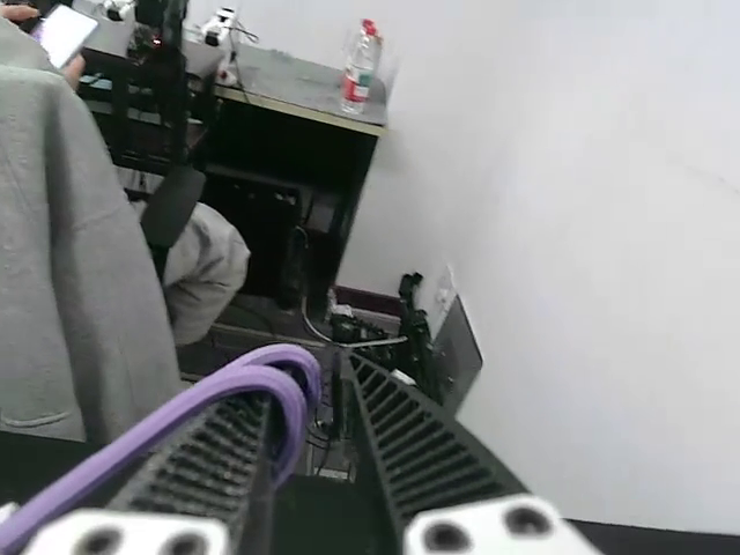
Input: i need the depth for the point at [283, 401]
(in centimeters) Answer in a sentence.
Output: From where the picture was taken, the point at [283, 401] is about 11.2 cm away.
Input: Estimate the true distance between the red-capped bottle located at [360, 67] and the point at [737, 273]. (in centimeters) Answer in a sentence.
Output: The point at [737, 273] lies at a distance from the red-capped bottle located at [360, 67] of about 114.5 cm.
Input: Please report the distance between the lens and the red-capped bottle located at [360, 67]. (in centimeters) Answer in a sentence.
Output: Seen from the camera, the red-capped bottle located at [360, 67] lies at a depth of 144.0 cm.
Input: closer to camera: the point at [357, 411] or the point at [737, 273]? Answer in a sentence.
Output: Of the point at [737, 273] and the point at [357, 411], the one nearer the lens is the point at [357, 411].
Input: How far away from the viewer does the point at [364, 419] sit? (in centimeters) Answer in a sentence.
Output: The depth of the point at [364, 419] is 10.3 cm.
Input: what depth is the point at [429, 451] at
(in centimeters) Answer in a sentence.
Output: Relative to the camera, the point at [429, 451] sits at a depth of 9.4 cm.
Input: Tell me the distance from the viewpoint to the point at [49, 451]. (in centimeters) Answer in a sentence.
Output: As far as I can tell, the point at [49, 451] is 37.1 cm from the camera.
